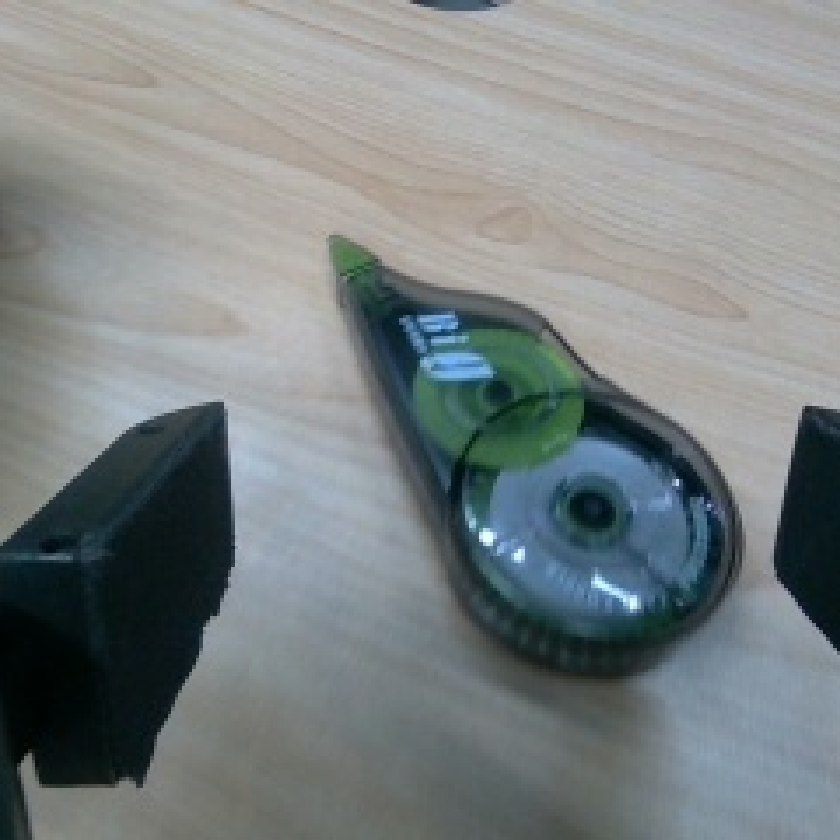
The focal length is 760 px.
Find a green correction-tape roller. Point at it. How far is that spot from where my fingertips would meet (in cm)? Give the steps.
Where the fingertips would meet: pixel (489, 463), depth ≈ 11.2 cm
Green correction-tape roller: pixel (537, 474), depth ≈ 12.7 cm
Ahead = object depth − fingertip depth = 12.7 − 11.2 = 1.5 cm
Right of the fingertips ≈ 0.9 cm
Down from the fingertips ≈ 0.3 cm
Straight-line distance = √(ahead² + right² + down²) = √(1.5² + 0.9² + 0.3²) = 1.8 cm
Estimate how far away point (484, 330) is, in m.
0.144
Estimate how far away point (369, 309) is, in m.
0.150
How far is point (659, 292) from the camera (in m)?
0.174
